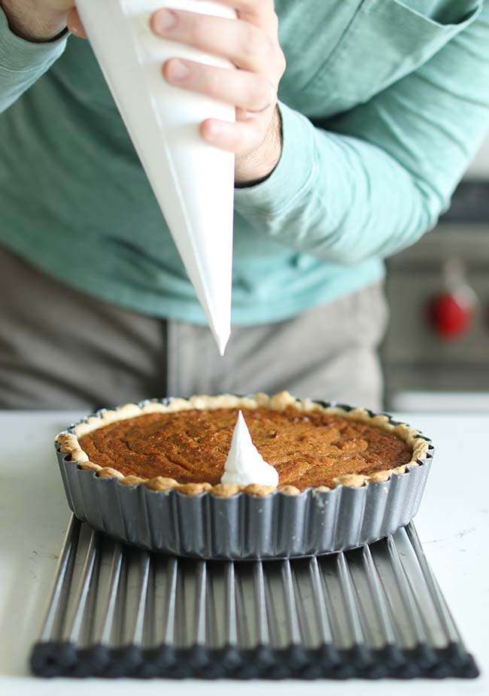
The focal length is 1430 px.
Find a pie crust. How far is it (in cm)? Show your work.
Position in the image: (231, 400)
Edges: (56, 439), (426, 442)
Size in pixels = √((426 − 56)² + (442 − 439)²) = 370 px
Actual size ≈ 26.6 cm
Depth = focal length × actual size ÷ size in pixels = 1430 × 26.6 ÷ 370 = 102.8 cm
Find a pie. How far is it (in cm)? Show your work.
Position in the image: (208, 443)
Edges: (60, 443), (427, 446)
Size in pixels = √((427 − 60)² + (446 − 443)²) = 367 px
Actual size ≈ 25.1 cm
Depth = focal length × actual size ÷ size in pixels = 1430 × 25.1 ÷ 367 = 97.8 cm
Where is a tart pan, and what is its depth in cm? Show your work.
Position in the image: (245, 511)
Edges: (71, 508), (417, 511)
Size in pixels = √((417 − 71)² + (511 − 508)²) = 346 px
Actual size ≈ 21.3 cm
Depth = focal length × actual size ÷ size in pixels = 1430 × 21.3 ÷ 346 = 88.0 cm
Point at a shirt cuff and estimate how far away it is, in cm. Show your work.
Position in the image: (284, 171)
Edges: (256, 213), (308, 121)
Size in pixels = √((308 − 256)² + (213 − 121)²) = 106 px
Actual size ≈ 7.6 cm
Depth = focal length × actual size ÷ size in pixels = 1430 × 7.6 ÷ 106 = 102.5 cm
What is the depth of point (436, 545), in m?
0.953
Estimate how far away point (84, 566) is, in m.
0.881
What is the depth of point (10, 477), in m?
1.067
